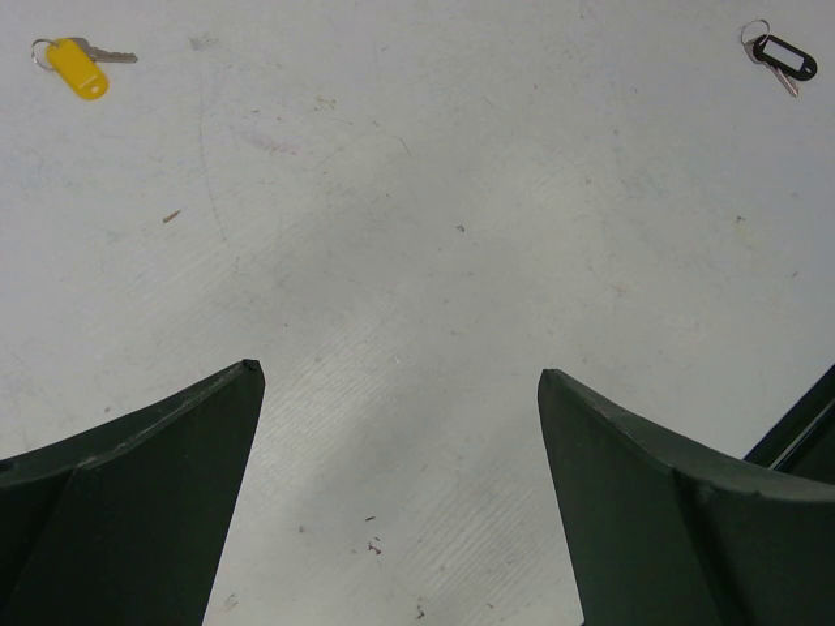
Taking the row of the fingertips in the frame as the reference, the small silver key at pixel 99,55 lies above it.
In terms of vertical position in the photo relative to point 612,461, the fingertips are further up.
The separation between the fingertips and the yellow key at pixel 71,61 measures 34.9 cm.
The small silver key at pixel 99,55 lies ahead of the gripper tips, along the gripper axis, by 27.2 cm.
